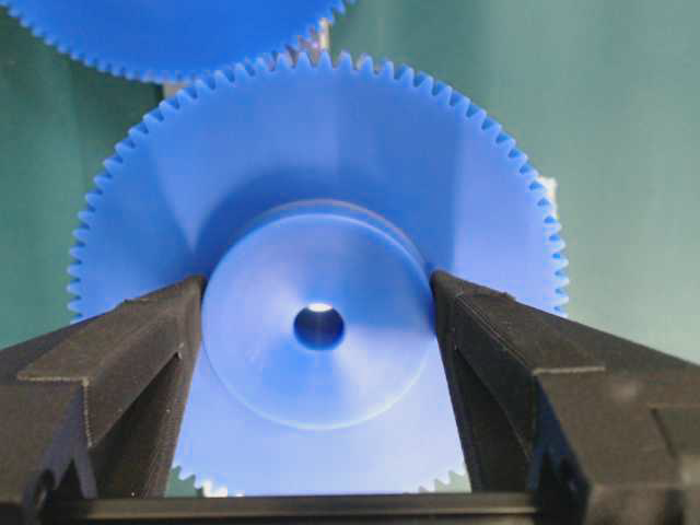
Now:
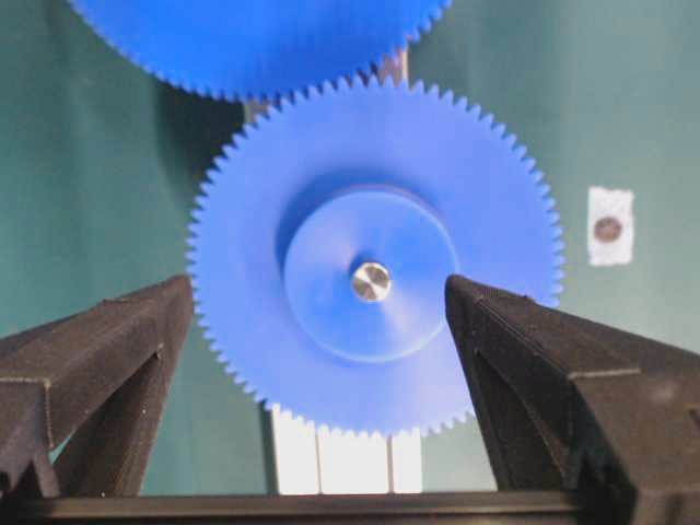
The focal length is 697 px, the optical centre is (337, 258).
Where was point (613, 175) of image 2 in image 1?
[538, 162]
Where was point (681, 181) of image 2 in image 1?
[606, 169]
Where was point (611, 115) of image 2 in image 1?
[538, 102]
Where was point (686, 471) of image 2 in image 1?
on the gripper
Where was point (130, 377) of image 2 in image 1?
on the gripper
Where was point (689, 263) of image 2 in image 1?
[613, 251]
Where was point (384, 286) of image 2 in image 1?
moved
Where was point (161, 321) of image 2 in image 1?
on the gripper
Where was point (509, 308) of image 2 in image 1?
on the gripper
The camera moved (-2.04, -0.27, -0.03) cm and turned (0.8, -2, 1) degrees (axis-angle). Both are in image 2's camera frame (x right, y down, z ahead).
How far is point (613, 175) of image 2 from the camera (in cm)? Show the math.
Same point in image 1: (538, 162)
Lens distortion: small
Without the rotation = (538, 162) rotated by (-0.8, 2, -1) degrees = (563, 167)
Disparity in x = 563 - 613 = -50 px
Pixels from centre = 563 - 337 = 226 px
Depth = (focal length * move right - pixels from centre * move ahead) / disparity = (697 * (-2.04) - 226 * (-0.03)) / (-50) = (-1421.88 - (-6.78)) / (-50) = -1415.1 / (-50) = 28.3 cm
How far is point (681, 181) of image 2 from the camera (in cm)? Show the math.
Same point in image 1: (606, 169)
Lens distortion: small
Without the rotation = (606, 169) rotated by (-0.8, 2, -1) degrees = (632, 173)
Disparity in x = 632 - 681 = -49 px
Pixels from centre = 632 - 337 = 295 px
Depth = (focal length * move right - pixels from centre * move ahead) / disparity = (697 * (-2.04) - 295 * (-0.03)) / (-49) = (-1421.88 - (-8.85)) / (-49) = -1413.03 / (-49) = 28.8 cm
